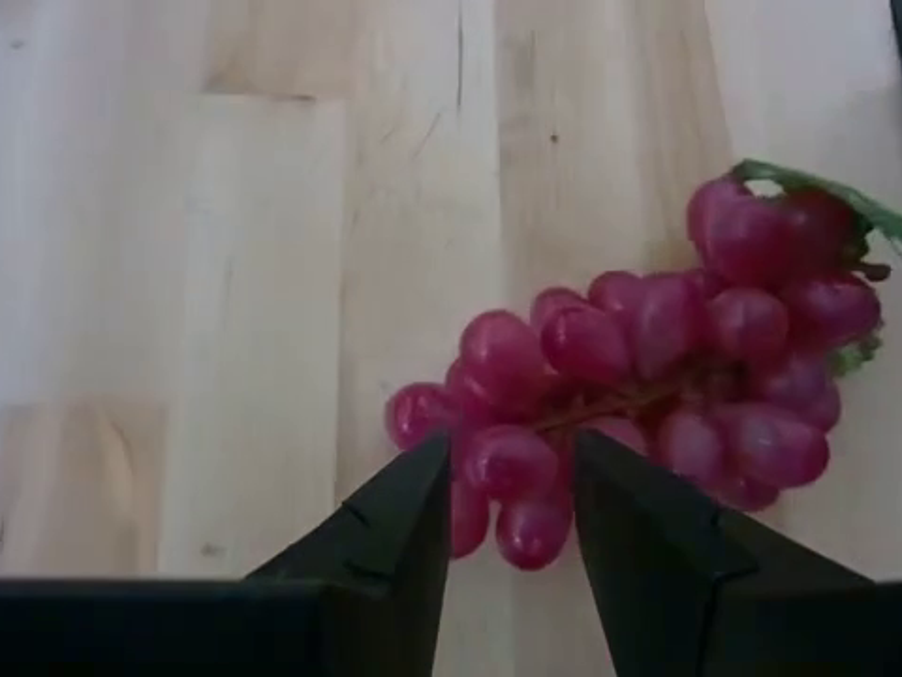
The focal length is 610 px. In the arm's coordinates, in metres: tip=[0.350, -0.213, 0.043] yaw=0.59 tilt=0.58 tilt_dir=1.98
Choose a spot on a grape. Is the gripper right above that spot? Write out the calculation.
Grape: pixel (512, 463)
Going straight down, the gripper lands at: (503, 453)
Error right in the image: about 0.002 m
Error up in the image: about -0.003 m
Image right, in the arm's axes = (cos(yaw), sin(yaw)) = (cos(0.59), sin(0.59)) = (0.831, 0.556)
Image up, in the arm's axes = (-sin(yaw), cos(yaw)) = (-0.556, 0.831)
Move = error right * image right + error up * image up = 0.002 * (0.831, 0.556) + (-0.003) * (-0.556, 0.831) = (0.003, -0.001) m
New position = tip + move = (0.350, -0.213) + (0.003, -0.001) = (0.353, -0.214) m
Distance to move = sqrt(0.003^2 + (-0.001)^2) = 0.003 m
Lined up (within 0.02 m)? 0.003 < 0.02, so yes
